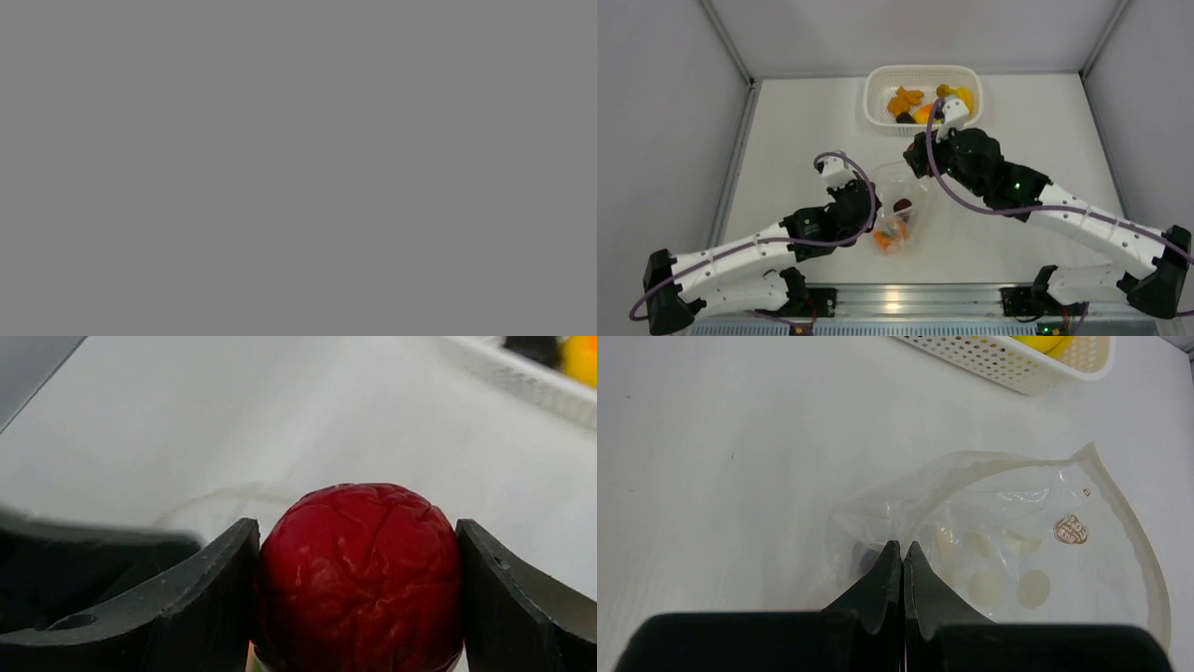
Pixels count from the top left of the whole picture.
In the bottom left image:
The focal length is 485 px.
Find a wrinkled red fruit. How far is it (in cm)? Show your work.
Location: (358, 597)
Opposite edges: (254, 615), (460, 615)
Apparent size = 460 - 254 = 206 px
Real size ≈ 5.1 cm
Distance = focal length * real size / apparent size = 485 * 5.1 / 206 = 12.0 cm
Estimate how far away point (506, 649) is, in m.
0.095
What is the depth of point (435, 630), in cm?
11.5
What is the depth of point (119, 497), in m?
0.502
